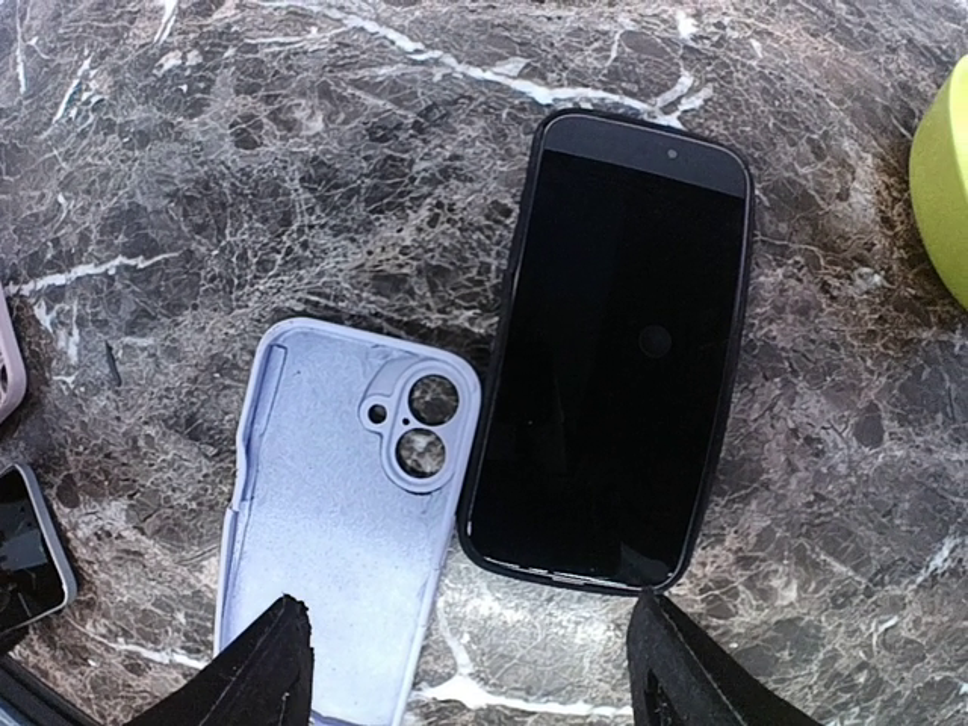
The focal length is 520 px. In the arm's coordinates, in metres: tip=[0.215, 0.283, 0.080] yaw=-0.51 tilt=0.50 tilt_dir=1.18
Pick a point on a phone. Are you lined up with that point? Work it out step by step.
Phone: pixel (610, 381)
Going straight down, the gripper lands at: (486, 544)
Offset right in the picture ≈ 0.038 m
Offset up in the picture ≈ 0.050 m
Picture right, in the arm's axes = (cos(yaw), sin(yaw)) = (cos(-0.51), sin(-0.51)) = (0.873, -0.488)
Picture up, in the arm's axes = (-sin(yaw), cos(yaw)) = (0.488, 0.873)
Move = offset right * picture right + offset up * picture up = 0.038 * (0.873, -0.488) + 0.050 * (0.488, 0.873) = (0.058, 0.025) m
Goal = tip + move = (0.215, 0.283) + (0.058, 0.025) = (0.273, 0.308) m
Distance to move = sqrt(0.058^2 + 0.025^2) = 0.063 m
Lined up (within 0.02 m)? 0.063 >= 0.02, so no
